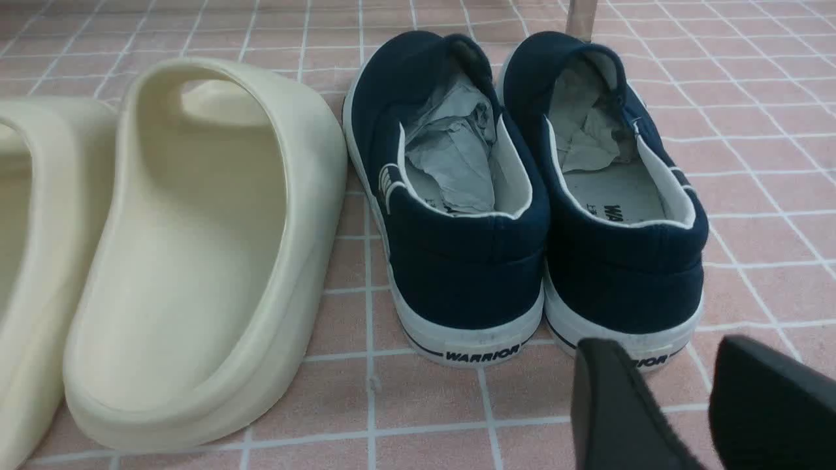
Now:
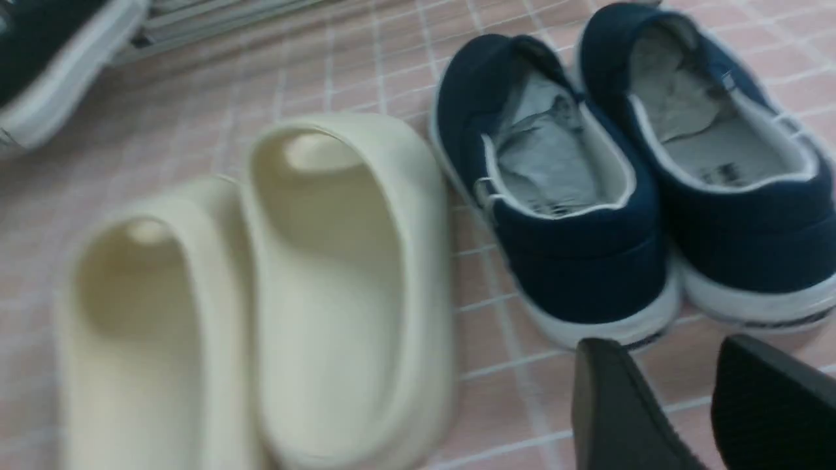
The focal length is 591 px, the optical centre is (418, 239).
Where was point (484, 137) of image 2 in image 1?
[401, 126]
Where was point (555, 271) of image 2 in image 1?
[437, 270]
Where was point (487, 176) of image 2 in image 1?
[395, 163]
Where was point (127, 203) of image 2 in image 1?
out of view
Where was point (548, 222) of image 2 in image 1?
[445, 218]
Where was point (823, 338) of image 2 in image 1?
[654, 382]
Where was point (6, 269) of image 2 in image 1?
out of view
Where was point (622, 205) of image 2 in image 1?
[517, 217]
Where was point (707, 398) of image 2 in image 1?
[547, 420]
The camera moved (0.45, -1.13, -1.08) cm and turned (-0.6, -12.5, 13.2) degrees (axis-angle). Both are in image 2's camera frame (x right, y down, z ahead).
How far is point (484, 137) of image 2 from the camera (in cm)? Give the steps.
In image 1: (401, 126)
Lens distortion: small
Without the rotation = (401, 126) rotated by (0.6, 12.5, -13.2) degrees = (503, 110)
Disparity in y = 110 - 137 = -27 px
Pixels from centre = 110 - 239 = -129 px
Depth = (focal length * move down - pixels from centre * move ahead) / disparity = (591 * (-1.13) - (-129) * (-1.08)) / (-27) = (-667.83 - 139.32) / (-27) = -807.15 / (-27) = 29.9 cm
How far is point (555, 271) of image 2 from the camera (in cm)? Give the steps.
In image 1: (437, 270)
Lens distortion: small
Without the rotation = (437, 270) rotated by (0.6, 12.5, -13.2) degrees = (574, 244)
Disparity in y = 244 - 271 = -27 px
Pixels from centre = 244 - 239 = 5 px
Depth = (focal length * move down - pixels from centre * move ahead) / disparity = (591 * (-1.13) - 5 * (-1.08)) / (-27) = (-667.83 - (-5.4)) / (-27) = -662.43 / (-27) = 24.5 cm
